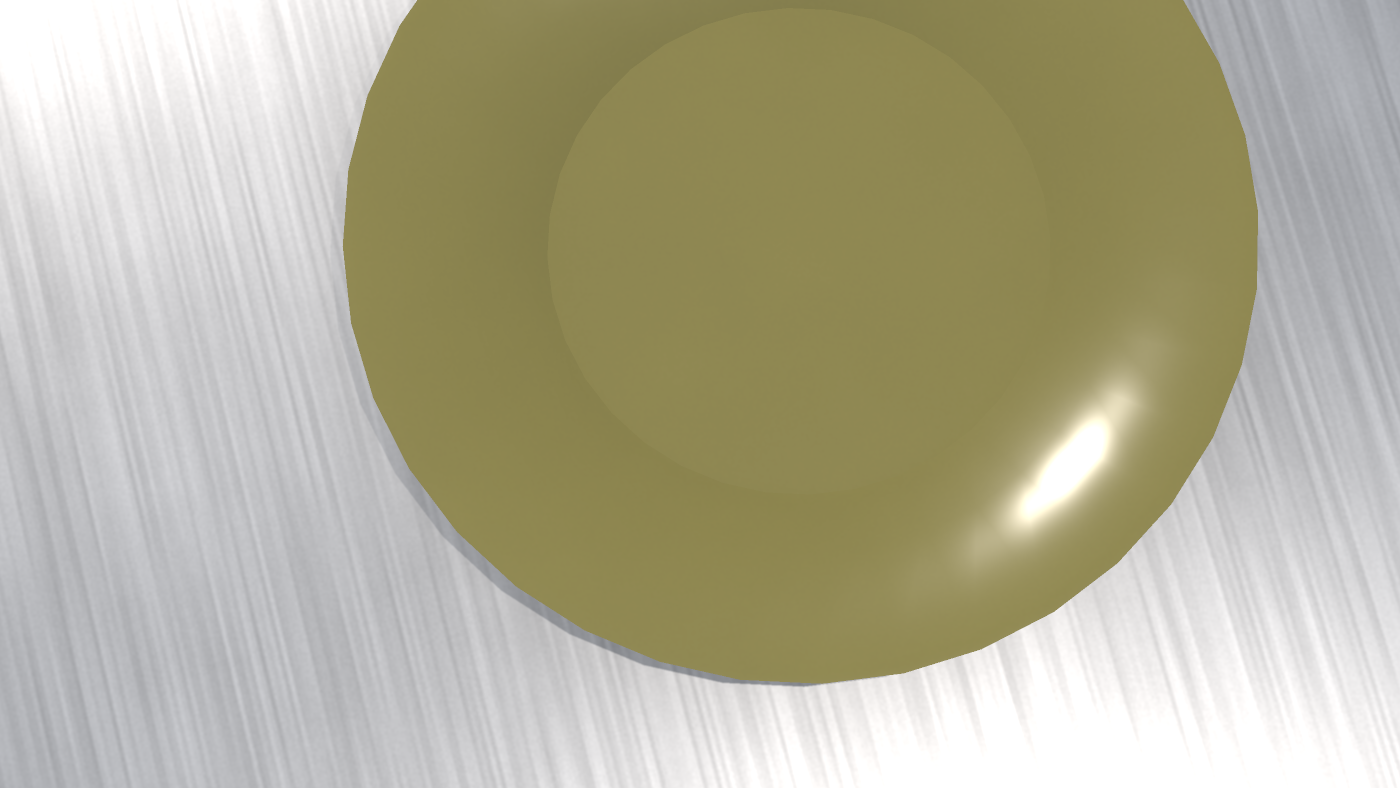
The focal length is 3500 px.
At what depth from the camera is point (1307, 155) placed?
1.973 feet

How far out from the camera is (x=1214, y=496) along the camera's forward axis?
1.930ft

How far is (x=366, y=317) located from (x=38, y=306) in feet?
0.196

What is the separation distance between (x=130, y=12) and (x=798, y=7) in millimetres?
116

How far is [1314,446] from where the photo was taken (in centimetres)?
59.0

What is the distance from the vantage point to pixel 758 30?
0.602 meters

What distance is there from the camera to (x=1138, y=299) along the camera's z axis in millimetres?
584

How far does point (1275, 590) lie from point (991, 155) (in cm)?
8.8

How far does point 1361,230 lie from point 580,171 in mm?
134

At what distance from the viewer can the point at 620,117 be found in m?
0.599

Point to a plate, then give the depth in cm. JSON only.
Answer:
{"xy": [801, 307], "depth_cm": 59.1}

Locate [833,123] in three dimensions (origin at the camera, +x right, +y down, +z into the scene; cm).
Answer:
(2.3, -4.6, 59.8)

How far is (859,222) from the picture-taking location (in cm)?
59.5

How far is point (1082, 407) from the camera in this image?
58.1 centimetres

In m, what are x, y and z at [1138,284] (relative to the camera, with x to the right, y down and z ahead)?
(0.073, -0.018, 0.585)
